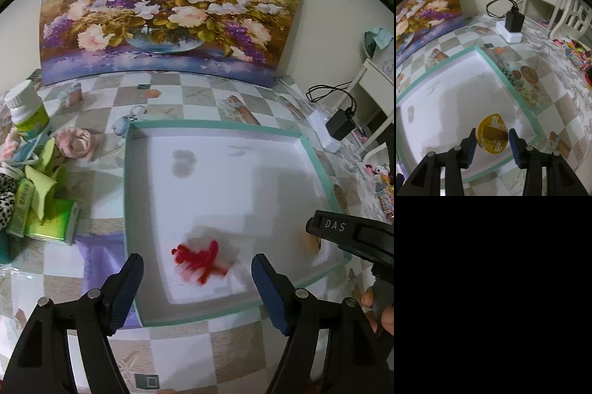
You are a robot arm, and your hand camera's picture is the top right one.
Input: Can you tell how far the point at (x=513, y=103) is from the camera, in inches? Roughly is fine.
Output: 7 in
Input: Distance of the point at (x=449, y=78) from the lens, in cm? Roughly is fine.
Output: 19 cm
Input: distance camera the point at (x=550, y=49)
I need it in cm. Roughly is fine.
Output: 26 cm
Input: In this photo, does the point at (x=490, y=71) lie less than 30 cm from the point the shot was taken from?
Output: yes
